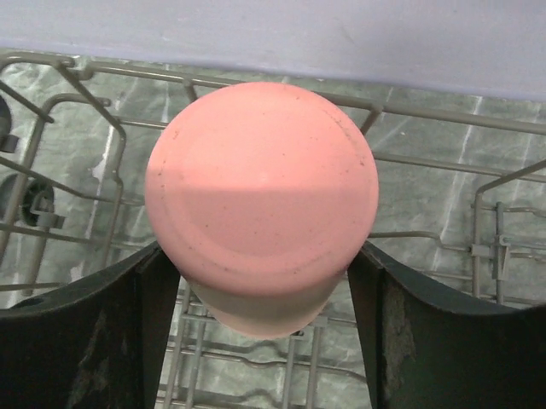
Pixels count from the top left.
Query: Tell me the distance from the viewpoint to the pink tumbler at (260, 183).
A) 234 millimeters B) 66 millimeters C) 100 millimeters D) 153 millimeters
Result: C
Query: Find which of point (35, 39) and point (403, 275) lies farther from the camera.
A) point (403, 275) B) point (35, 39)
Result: B
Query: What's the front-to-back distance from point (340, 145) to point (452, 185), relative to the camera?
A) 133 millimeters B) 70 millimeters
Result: A
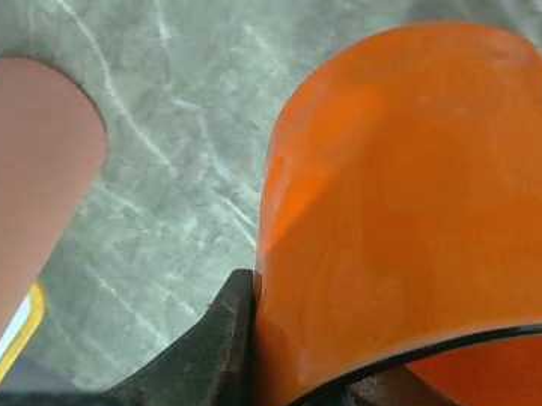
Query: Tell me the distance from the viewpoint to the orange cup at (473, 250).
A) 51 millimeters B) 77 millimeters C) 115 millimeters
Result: B
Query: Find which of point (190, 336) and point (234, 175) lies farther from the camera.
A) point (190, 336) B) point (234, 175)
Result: B
